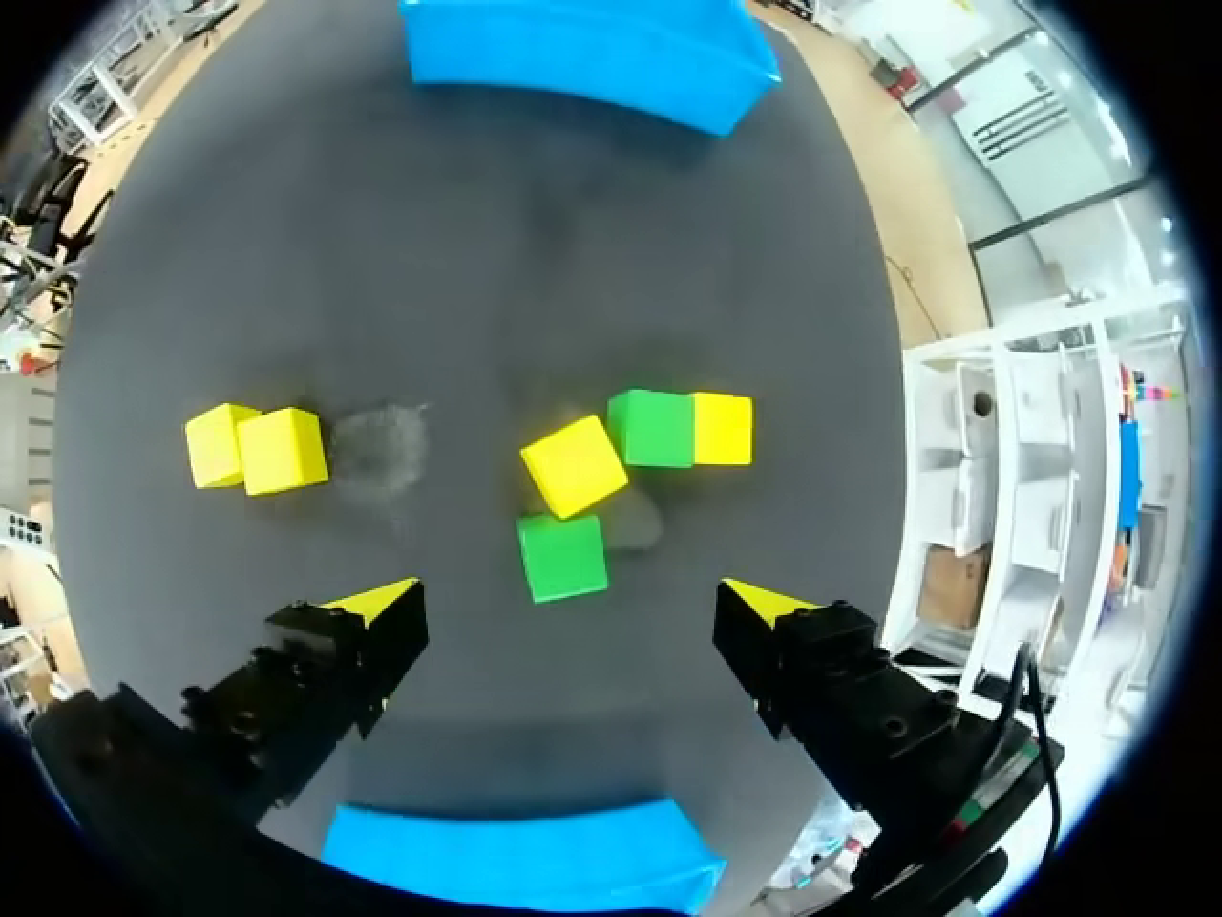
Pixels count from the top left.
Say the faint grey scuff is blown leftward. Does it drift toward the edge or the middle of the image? the edge
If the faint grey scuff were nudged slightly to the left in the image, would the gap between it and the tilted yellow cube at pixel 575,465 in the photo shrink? no
